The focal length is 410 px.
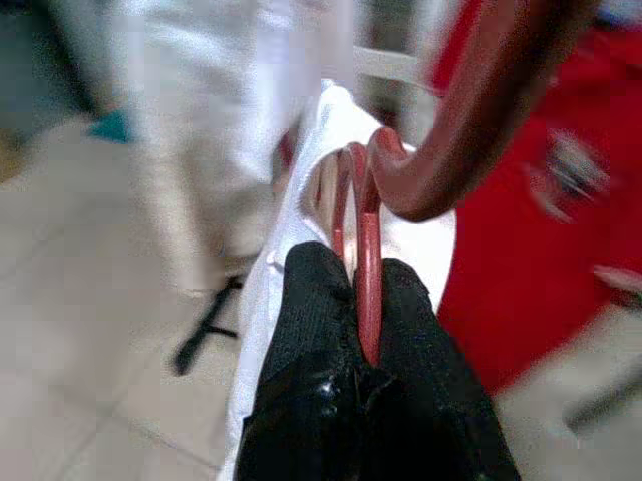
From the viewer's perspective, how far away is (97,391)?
0.890 m

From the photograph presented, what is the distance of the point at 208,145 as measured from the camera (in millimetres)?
502

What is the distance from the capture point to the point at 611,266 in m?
0.450

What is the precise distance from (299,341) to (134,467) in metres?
0.937

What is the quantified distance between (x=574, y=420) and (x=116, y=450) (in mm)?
953

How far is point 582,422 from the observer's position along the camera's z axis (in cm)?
82.4

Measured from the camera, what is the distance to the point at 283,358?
0.198 ft

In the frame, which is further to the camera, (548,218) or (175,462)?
(175,462)

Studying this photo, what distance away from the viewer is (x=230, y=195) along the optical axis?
1.800 ft

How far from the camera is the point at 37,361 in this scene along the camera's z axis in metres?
0.936

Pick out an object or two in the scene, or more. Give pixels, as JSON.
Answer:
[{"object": "red hanger", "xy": [367, 230]}]

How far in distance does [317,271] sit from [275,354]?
0.020 metres

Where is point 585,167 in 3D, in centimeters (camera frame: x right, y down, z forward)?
(29.6, -7.8, 44.2)

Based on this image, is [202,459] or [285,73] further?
[202,459]

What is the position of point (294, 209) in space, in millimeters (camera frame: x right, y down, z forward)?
(-8, -9, 133)

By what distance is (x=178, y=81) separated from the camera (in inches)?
18.06

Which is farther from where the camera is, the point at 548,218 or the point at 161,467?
the point at 161,467

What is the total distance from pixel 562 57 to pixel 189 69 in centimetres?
49.0
